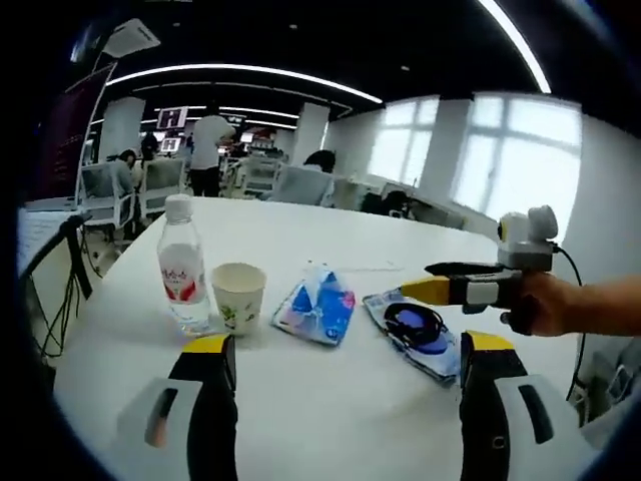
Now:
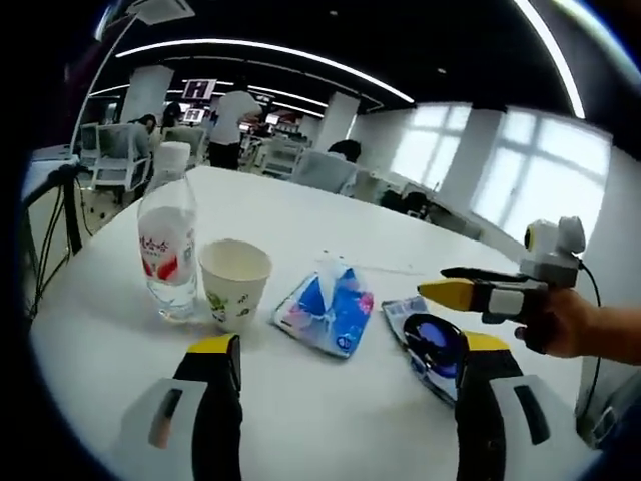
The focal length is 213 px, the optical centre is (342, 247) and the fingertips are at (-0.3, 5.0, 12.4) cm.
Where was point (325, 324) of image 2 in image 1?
[314, 319]
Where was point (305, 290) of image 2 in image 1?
[297, 295]
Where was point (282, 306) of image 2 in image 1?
[280, 310]
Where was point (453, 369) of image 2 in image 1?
[431, 346]
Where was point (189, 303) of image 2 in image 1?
[205, 318]
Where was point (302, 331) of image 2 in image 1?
[297, 327]
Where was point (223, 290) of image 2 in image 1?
[233, 301]
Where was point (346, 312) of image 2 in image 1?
[331, 308]
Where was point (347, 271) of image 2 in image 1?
[328, 275]
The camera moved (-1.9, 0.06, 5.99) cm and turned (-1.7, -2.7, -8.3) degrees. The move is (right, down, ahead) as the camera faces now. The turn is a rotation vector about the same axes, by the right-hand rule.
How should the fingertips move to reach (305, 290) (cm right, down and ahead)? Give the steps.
Match in image 1: (297, 295)
Lens distortion: small
Corrected for the turn = (297, 295) rotated by (1.7, 2.7, 8.3) degrees = (302, 282)
Parallax in y = 282 - 290 = -8 px, too small to triangulate
Depth ≈ 28.8 cm
Right of the camera = (x - centre x) * depth / focal length = (305 - 342) * 28.8 / 213 = -5.0 cm
Down from the camera = (y - centre y) * depth / focal length = (290 - 247) * 28.8 / 213 = 5.8 cm
From the fingertips = (right, down, depth) - fingertips = (-5.0, 5.8, 28.8) - (-0.3, 5.0, 12.4) = (-4.7, 0.8, 16.4) cm
Would the fingertips close on that exact spot? no
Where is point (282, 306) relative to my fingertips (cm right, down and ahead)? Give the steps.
Match in image 1: (280, 310)
Lens distortion: too large to triangulate
Depth ≈ 24.6 cm
Right of the camera ≈ -7.2 cm
Down from the camera ≈ 7.2 cm
From the fingertips = (right, down, depth) - fingertips = (-7.2, 7.2, 24.6) - (-0.3, 5.0, 12.4) = (-6.9, 2.2, 12.2) cm
Would the fingertips close on that exact spot? no
